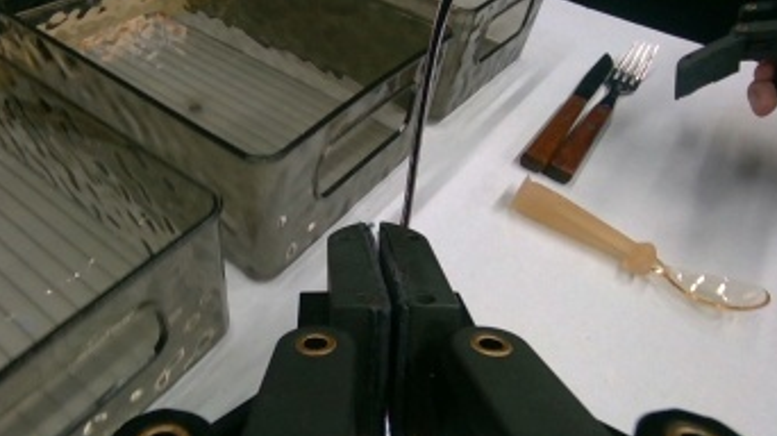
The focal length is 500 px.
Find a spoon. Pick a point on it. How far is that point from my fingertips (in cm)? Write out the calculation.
Where the fingertips would meet: pixel (371, 266), depth: about 11.4 cm
Spoon: pixel (712, 289), depth: about 26.0 cm
Ahead = object depth - fingertip depth = 26.0 - 11.4 = 14.6 cm
Right of the fingertips: about 19.4 cm
Down from the fingertips: about 2.2 cm
Total distance = sqrt(ahead^2 + right^2 + down^2) = sqrt(14.6^2 + 19.4^2 + 2.2^2) = 24.4 cm
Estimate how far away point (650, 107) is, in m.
0.373
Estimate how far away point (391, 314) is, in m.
0.085
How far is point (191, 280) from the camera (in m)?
0.168
